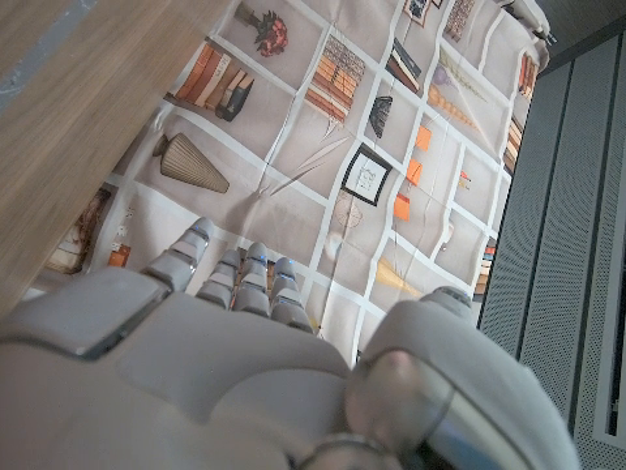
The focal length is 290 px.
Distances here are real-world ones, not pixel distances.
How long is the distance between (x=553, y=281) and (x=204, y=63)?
60.73 inches

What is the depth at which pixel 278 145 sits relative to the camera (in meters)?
0.583

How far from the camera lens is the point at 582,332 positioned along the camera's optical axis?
1.194 meters

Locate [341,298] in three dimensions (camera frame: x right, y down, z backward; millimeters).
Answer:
(52, 115, -575)

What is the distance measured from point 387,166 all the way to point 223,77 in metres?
0.401

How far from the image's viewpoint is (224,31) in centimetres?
56.3

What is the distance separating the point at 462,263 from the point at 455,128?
332 millimetres

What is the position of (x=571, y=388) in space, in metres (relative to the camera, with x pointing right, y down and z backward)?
(0.910, 0.506, -1.126)

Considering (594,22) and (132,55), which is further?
(594,22)

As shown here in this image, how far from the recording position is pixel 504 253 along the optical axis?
1572 millimetres

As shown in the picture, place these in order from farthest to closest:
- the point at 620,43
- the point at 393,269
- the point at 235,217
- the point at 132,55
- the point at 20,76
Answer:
the point at 620,43 > the point at 393,269 > the point at 235,217 > the point at 132,55 > the point at 20,76

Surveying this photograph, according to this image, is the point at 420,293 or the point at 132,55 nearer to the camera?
the point at 132,55

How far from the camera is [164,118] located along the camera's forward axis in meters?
0.478

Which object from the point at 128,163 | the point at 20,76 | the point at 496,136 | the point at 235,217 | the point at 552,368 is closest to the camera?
the point at 20,76

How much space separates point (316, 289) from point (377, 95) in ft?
1.501

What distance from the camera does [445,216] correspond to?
30.41 inches

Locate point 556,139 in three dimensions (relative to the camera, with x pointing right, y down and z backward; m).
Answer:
(1.264, -0.462, -1.696)

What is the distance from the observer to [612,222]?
1316mm

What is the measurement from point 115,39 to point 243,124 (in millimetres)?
280

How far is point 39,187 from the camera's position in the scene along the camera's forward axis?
275mm

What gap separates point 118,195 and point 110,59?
20.7 centimetres

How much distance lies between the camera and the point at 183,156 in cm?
48.3
